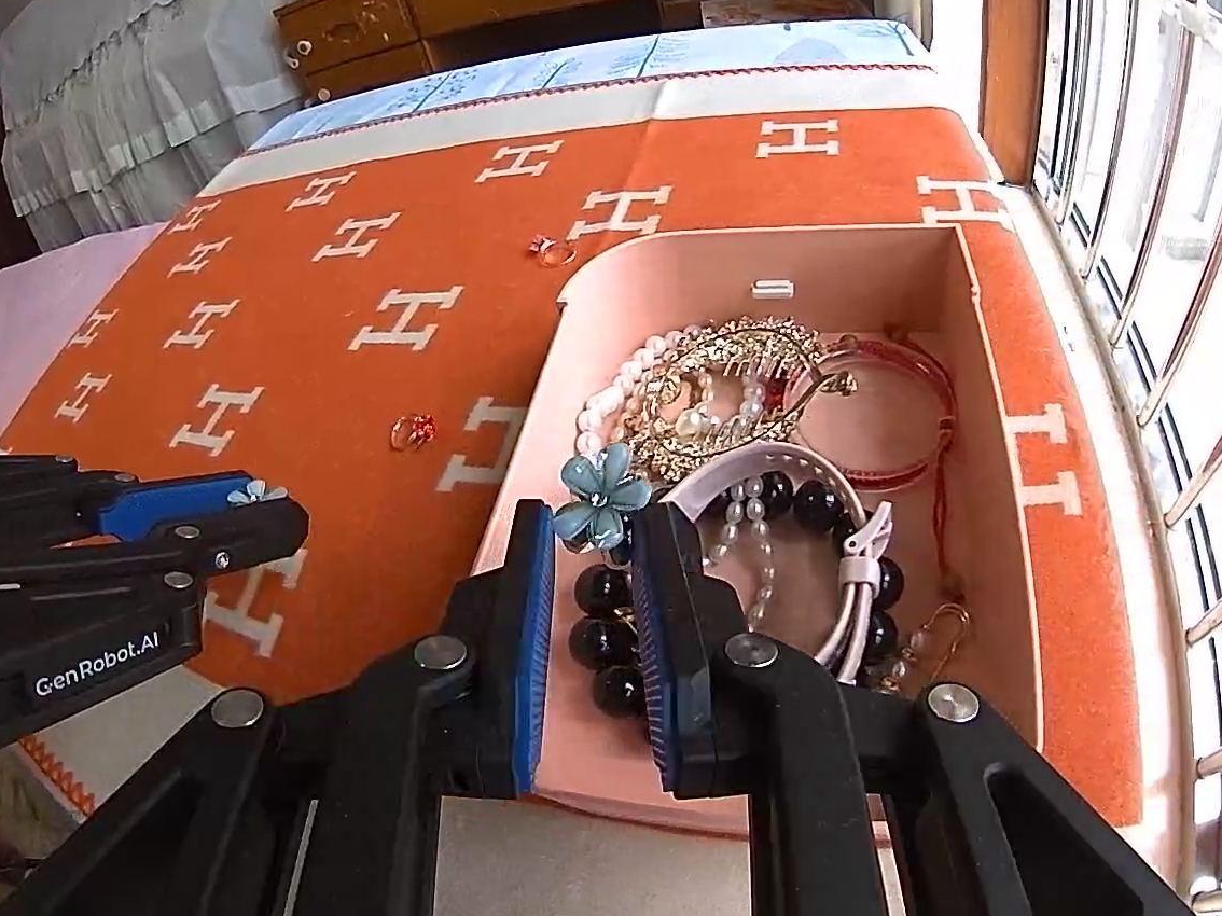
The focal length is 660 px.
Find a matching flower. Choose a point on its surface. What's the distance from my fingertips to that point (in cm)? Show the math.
Where the fingertips would meet: at (592, 548), depth ≈ 12.9 cm
Matching flower: at (599, 493), depth ≈ 12.3 cm
Ahead = object depth − fingertip depth = 12.3 − 12.9 = -0.6 cm
Right of the fingertips ≈ 0.1 cm
Down from the fingertips ≈ -1.3 cm
Straight-line distance = √(ahead² + right² + down²) = √((-0.6)² + 0.1² + (-1.3)²) = 1.4 cm
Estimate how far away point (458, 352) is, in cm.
28.5
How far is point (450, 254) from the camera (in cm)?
34.5
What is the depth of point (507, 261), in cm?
32.6
